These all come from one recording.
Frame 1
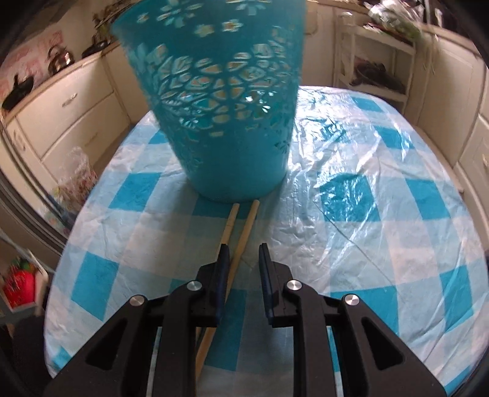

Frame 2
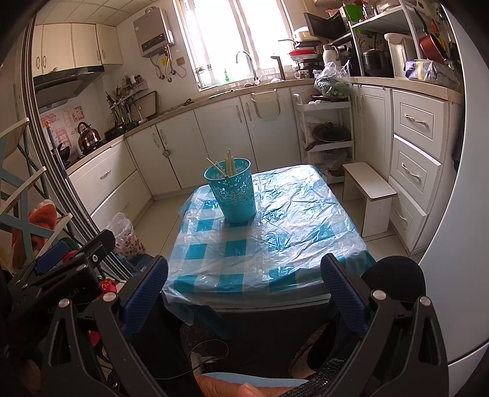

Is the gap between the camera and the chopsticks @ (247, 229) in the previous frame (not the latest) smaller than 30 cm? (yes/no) Yes
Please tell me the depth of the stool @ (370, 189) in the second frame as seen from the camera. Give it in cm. 77.4
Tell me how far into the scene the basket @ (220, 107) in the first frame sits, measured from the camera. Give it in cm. 8.6
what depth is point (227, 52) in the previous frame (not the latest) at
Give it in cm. 6.2
